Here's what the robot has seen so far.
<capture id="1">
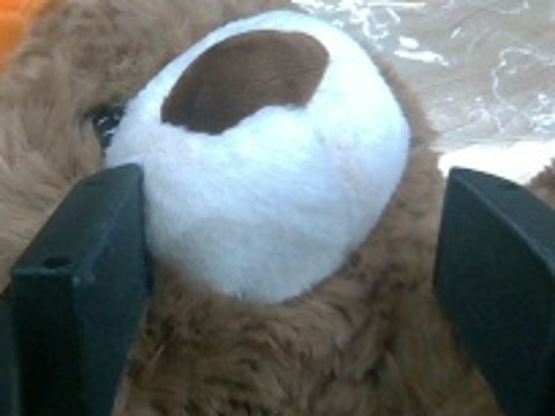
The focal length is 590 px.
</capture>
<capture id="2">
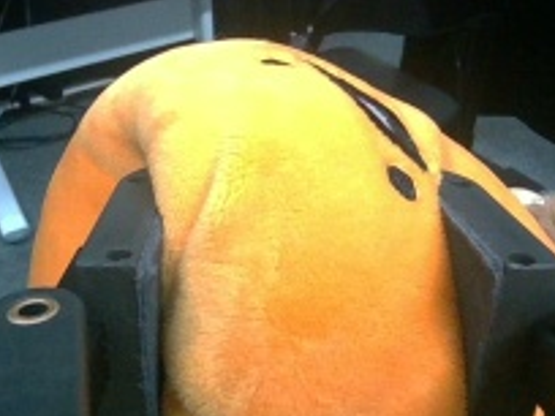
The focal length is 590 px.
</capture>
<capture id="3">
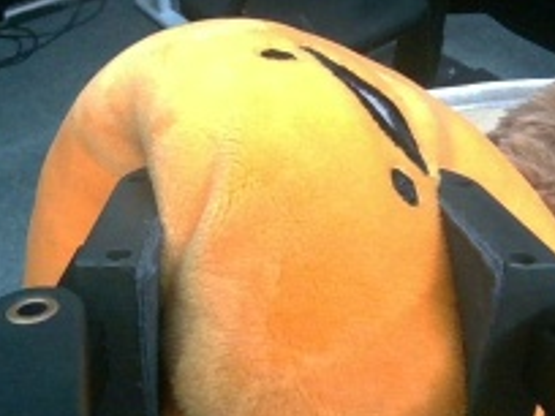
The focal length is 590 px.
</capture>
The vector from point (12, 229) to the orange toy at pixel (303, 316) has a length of 130.5 centimeters.
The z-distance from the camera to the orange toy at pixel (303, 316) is 8.0 centimeters.
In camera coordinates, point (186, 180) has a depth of 8.5 centimeters.
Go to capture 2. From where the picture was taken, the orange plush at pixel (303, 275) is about 8.1 centimeters away.
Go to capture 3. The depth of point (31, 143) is 144.4 centimeters.
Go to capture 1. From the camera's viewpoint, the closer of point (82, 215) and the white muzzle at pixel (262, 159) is point (82, 215).
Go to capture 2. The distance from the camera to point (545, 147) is 171.4 centimeters.
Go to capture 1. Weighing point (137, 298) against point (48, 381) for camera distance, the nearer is point (48, 381).
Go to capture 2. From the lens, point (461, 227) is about 8.8 centimeters away.
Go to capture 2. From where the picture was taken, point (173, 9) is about 179.1 centimeters away.
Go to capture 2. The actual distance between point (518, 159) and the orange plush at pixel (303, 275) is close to 173.3 centimeters.
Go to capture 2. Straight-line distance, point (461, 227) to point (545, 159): 174.4 centimeters.
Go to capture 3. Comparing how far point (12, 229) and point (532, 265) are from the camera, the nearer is point (532, 265).
